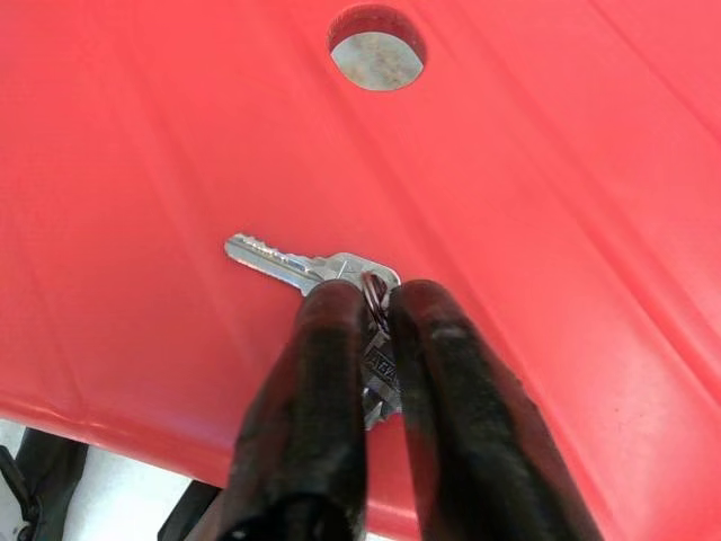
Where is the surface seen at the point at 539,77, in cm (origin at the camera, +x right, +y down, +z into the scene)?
(5.6, -5.7, 13.7)

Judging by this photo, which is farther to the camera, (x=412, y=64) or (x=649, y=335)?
(x=412, y=64)

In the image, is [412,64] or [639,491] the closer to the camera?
[639,491]

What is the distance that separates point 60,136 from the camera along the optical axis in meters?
0.127

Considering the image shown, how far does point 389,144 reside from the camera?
12.8cm

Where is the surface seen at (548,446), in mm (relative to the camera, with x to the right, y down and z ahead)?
(25, 24, 59)

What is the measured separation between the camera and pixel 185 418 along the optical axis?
0.102 m

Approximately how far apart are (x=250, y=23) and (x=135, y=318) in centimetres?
9.5

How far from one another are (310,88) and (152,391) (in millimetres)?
93

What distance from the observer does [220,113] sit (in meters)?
0.130

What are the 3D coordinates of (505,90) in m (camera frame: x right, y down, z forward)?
(0.045, -0.052, 0.135)

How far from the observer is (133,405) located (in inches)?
4.06

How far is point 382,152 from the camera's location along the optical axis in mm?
127

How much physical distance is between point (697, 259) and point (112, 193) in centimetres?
15.6

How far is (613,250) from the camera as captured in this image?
4.68 inches

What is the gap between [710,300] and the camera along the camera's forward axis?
114 mm

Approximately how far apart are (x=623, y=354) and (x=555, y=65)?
88mm

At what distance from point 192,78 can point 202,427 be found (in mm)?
98

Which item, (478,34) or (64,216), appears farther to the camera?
(478,34)

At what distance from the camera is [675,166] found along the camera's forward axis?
12.7 cm

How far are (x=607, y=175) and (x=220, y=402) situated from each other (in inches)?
4.67
